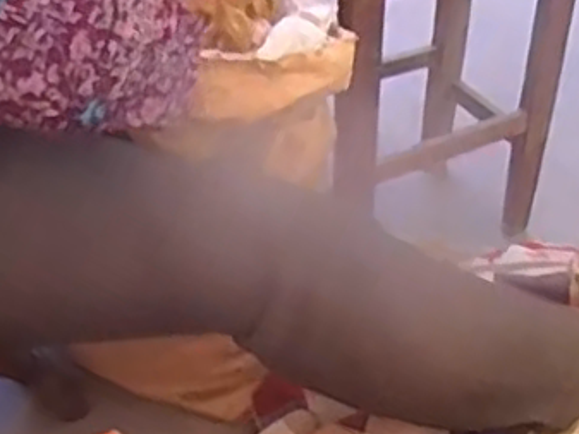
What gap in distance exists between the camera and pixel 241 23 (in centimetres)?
92.5

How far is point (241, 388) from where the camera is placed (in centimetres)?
105.6

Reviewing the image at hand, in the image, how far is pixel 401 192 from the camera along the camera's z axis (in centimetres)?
142.6

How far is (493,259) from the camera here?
103.9 centimetres

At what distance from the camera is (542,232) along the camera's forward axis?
1338 millimetres

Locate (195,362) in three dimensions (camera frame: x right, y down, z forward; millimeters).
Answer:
(-91, 148, 1041)

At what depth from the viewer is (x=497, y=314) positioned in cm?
74.0

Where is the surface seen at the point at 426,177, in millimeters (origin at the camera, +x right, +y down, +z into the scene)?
(199, -56, 1434)

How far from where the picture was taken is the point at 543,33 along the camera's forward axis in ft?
3.756

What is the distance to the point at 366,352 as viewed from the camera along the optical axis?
745 mm

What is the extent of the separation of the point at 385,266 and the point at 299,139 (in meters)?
0.191

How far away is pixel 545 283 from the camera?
97.9 cm

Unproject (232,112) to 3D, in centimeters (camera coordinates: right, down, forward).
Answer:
(-4.1, -8.1, 80.0)
